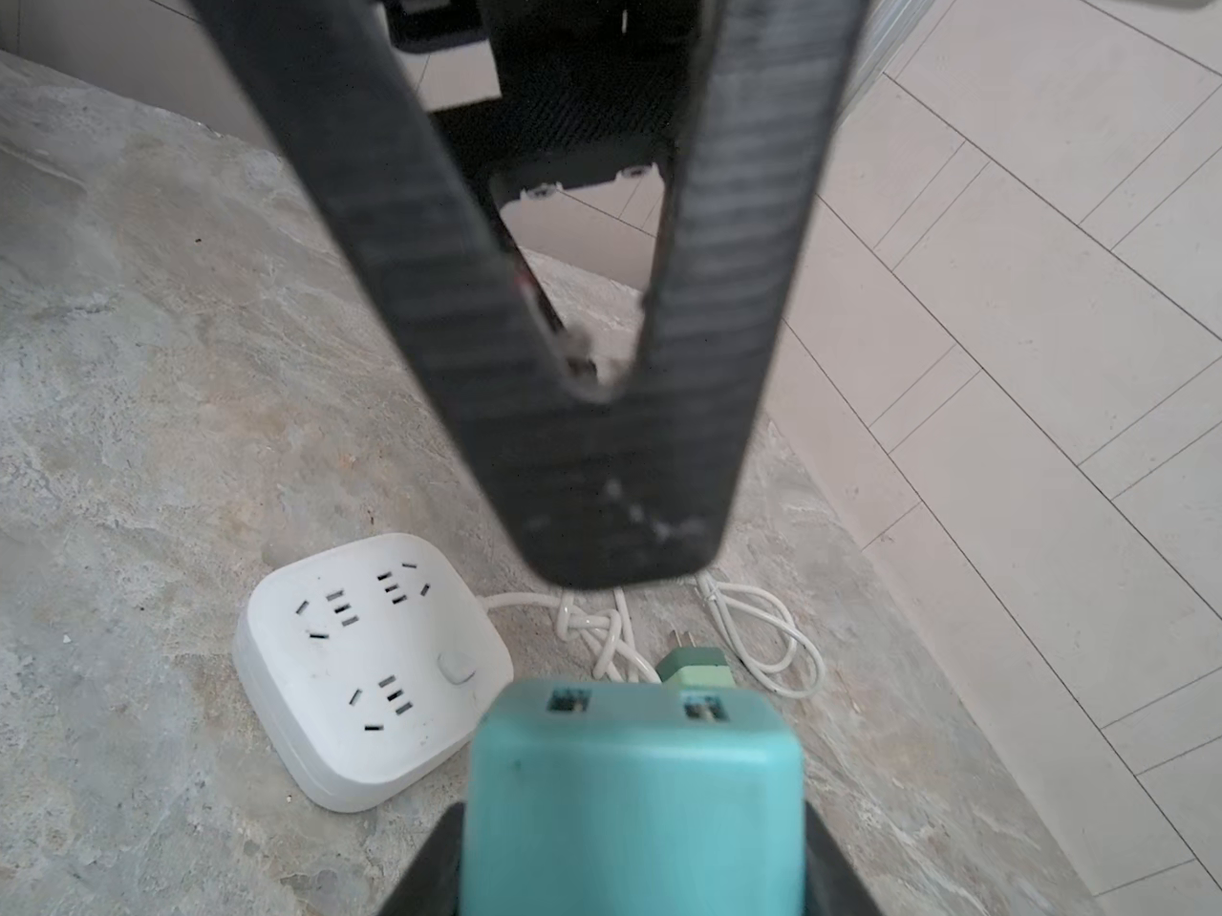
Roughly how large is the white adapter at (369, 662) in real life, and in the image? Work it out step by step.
Physical size ≈ 9.9 cm
Edge pixels: (306, 558), (433, 767)
Size in pixels = √((433 − 306)² + (767 − 558)²) = 245 px
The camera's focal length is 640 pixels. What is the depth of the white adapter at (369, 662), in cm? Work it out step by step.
Distance = focal length × physical size / size in pixels = 640 × 9.9 / 245 = 25.9 cm
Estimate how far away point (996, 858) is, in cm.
47.6
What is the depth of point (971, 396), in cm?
64.9
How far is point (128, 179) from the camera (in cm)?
41.3
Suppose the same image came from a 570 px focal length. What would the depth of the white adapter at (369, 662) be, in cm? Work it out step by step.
Distance = focal length × physical size / size in pixels = 570 × 9.9 / 245 = 23.0 cm
